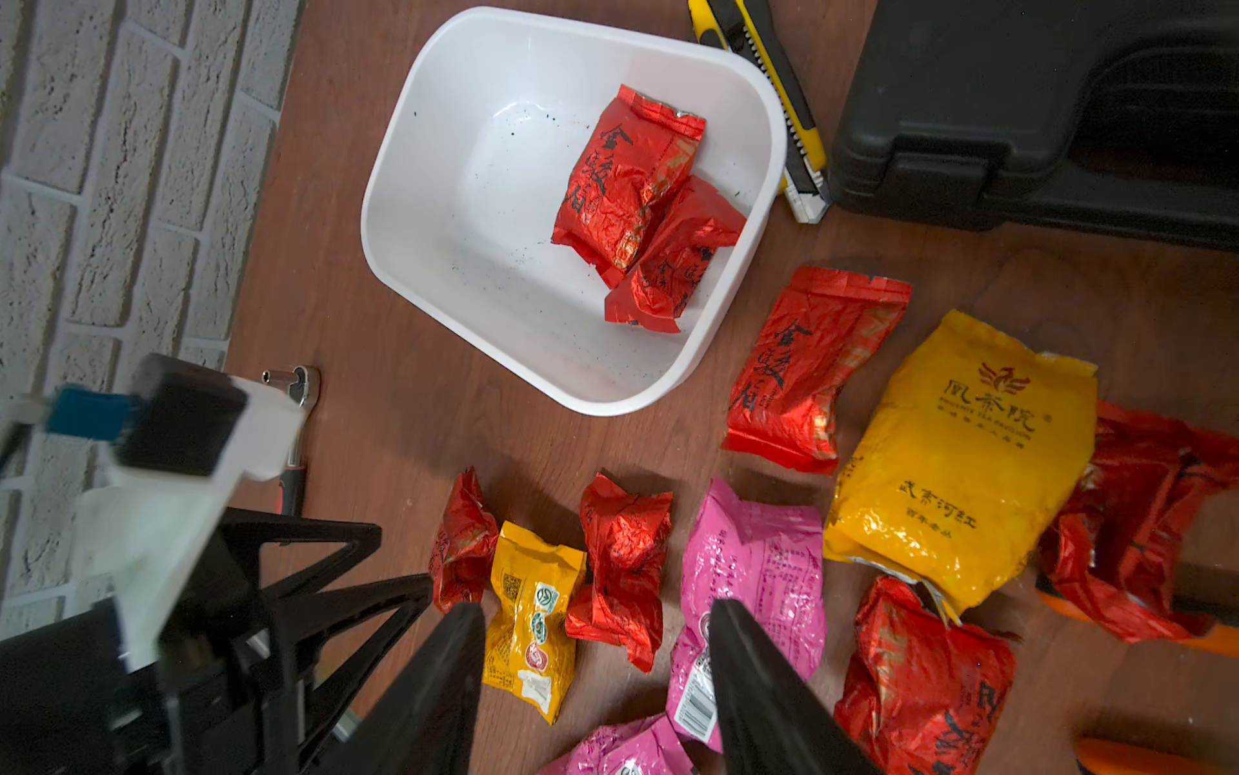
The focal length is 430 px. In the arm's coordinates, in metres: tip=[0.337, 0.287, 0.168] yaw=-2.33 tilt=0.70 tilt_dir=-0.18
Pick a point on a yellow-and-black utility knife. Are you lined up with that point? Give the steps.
Yellow-and-black utility knife: at (746, 30)
Where the gripper would land if lowered straight down: (709, 525)
Gap right in the picture ~ 0.021 m
Gap up in the picture ~ 0.248 m
Picture right, in the arm's axes = (cos(yaw), sin(yaw)) = (cos(-2.33), sin(-2.33)) = (-0.688, -0.725)
Picture up, in the arm's axes = (-sin(yaw), cos(yaw)) = (0.725, -0.688)
Move = gap right * picture right + gap up * picture up = 0.021 * (-0.688, -0.725) + 0.248 * (0.725, -0.688) = (0.165, -0.186) m
Target = tip + move = (0.337, 0.287) + (0.165, -0.186) = (0.502, 0.101) m
Length of the move = sqrt(0.165**2 + (-0.186)**2) = 0.249 m
Lined up (within 0.02 m)? 0.249 >= 0.02, so no
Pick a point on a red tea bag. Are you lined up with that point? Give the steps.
Red tea bag: at (836, 313)
Where the gripper would land if lowered straight down: (709, 525)
Gap right in the picture ~ 0.058 m
Gap up in the picture ~ 0.093 m
Picture right, in the arm's axes = (cos(yaw), sin(yaw)) = (cos(-2.33), sin(-2.33)) = (-0.688, -0.725)
Picture up, in the arm's axes = (-sin(yaw), cos(yaw)) = (0.725, -0.688)
Move = gap right * picture right + gap up * picture up = 0.058 * (-0.688, -0.725) + 0.093 * (0.725, -0.688) = (0.028, -0.106) m
Target = tip + move = (0.337, 0.287) + (0.028, -0.106) = (0.365, 0.181) m
Length of the move = sqrt(0.028**2 + (-0.106)**2) = 0.110 m
Lined up (within 0.02 m)? 0.110 >= 0.02, so no
